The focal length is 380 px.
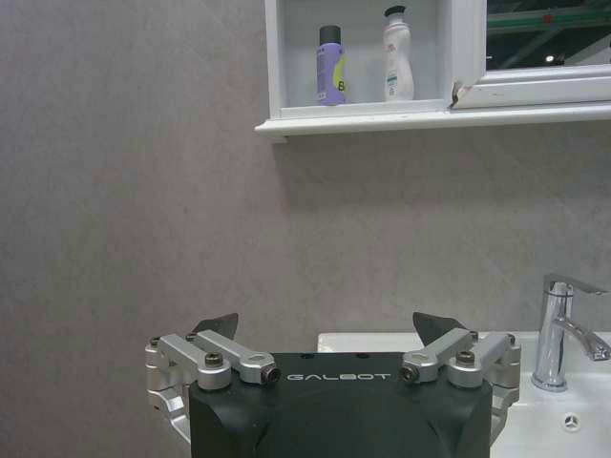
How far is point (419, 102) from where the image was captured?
55.5 cm

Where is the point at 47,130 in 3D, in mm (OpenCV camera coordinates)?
(-501, -198, 714)

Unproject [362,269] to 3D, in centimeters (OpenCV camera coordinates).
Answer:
(10.2, 6.8, 68.8)

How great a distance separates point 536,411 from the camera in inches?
22.28

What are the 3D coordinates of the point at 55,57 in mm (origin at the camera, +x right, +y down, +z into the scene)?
(-473, -330, 698)

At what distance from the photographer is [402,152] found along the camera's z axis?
65.6 centimetres

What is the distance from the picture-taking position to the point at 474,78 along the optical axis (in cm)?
53.0

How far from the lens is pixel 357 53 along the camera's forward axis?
0.66 m

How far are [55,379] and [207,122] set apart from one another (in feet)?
2.05

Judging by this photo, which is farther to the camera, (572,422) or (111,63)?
(111,63)

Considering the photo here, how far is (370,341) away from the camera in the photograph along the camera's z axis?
2.236 ft

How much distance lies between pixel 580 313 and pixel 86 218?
942mm

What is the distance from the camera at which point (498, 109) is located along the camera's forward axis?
533 mm

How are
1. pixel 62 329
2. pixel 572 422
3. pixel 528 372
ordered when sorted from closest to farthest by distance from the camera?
pixel 572 422
pixel 528 372
pixel 62 329

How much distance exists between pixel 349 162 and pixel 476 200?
0.23 meters

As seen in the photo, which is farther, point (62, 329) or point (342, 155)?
point (62, 329)

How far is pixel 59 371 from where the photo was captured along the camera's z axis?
775mm

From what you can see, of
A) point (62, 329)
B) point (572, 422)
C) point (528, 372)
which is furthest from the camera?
point (62, 329)

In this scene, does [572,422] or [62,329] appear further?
[62,329]

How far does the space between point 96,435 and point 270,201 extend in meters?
0.63

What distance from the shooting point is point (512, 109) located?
1.738 ft

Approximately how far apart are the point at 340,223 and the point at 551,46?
0.43 meters

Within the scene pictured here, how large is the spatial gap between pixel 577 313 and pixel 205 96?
77.6 centimetres
